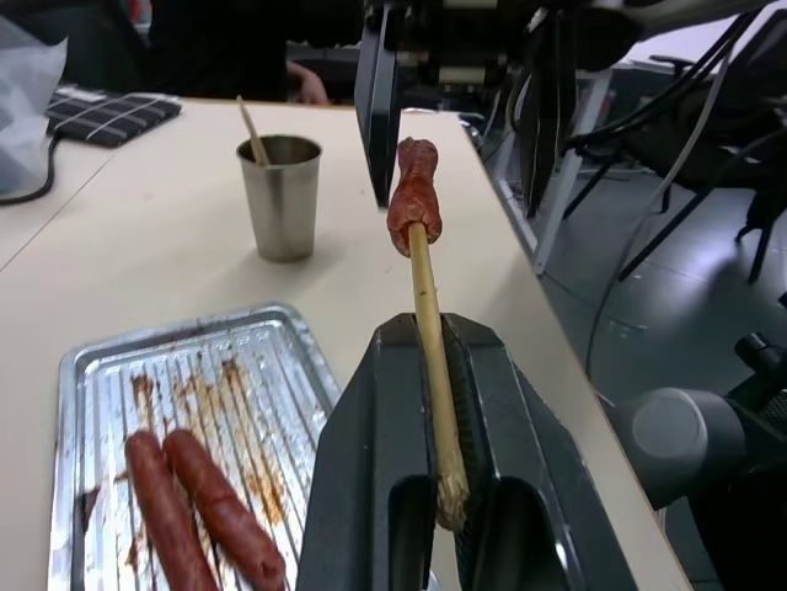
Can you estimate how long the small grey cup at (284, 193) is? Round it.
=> approx. 10 centimeters
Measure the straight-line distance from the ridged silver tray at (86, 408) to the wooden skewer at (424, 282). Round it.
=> approx. 24 centimeters
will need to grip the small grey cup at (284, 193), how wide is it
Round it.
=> approx. 5 centimeters
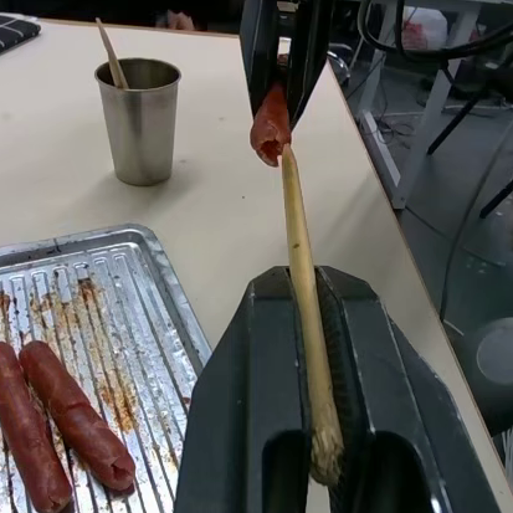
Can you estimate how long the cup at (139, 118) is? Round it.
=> approx. 10 centimeters
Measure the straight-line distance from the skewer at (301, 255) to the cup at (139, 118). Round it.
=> approx. 30 centimeters
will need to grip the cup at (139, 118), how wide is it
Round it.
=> approx. 5 centimeters
